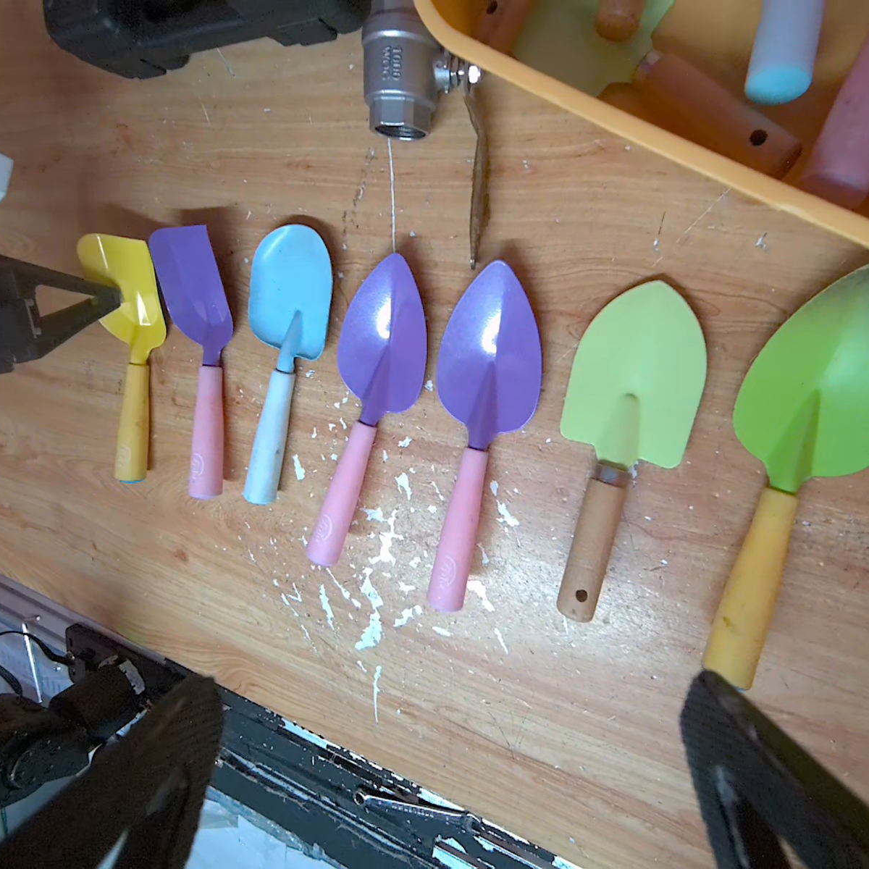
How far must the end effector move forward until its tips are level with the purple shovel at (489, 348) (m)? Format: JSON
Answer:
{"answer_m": 0.239}
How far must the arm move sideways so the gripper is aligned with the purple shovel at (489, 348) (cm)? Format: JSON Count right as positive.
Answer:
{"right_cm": 2.1}
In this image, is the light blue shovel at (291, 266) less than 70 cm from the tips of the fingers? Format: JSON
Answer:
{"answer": true}
